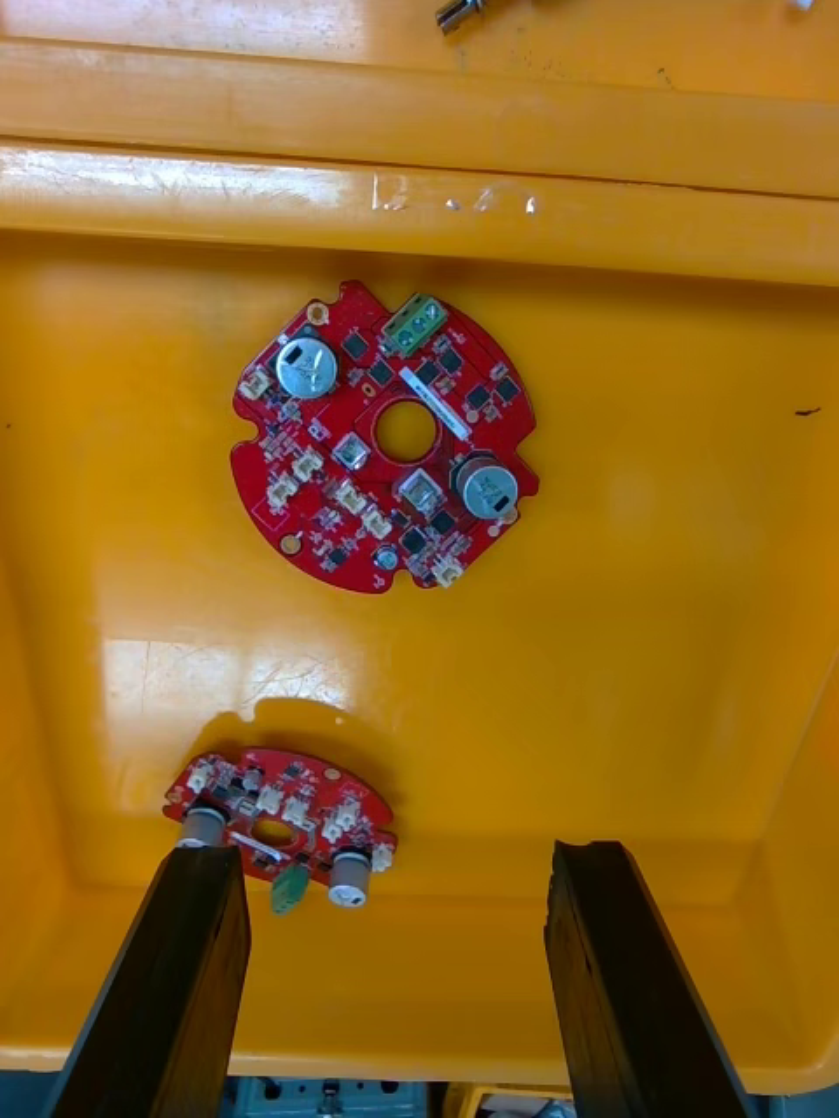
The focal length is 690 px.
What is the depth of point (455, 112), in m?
0.12
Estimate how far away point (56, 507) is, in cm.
22.8
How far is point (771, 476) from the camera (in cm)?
22.3
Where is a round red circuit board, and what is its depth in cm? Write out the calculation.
Pixel: (324, 486)
Endpoints: (276, 548), (488, 336)
Span in pixels = √((488 - 276)² + (548 - 336)²) = 300 px
Actual span ≈ 9.1 cm
Depth = focal length × actual span / span in pixels = 690 × 9.1 / 300 = 20.9 cm
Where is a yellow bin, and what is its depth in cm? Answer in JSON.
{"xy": [659, 238], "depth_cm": 13.3}
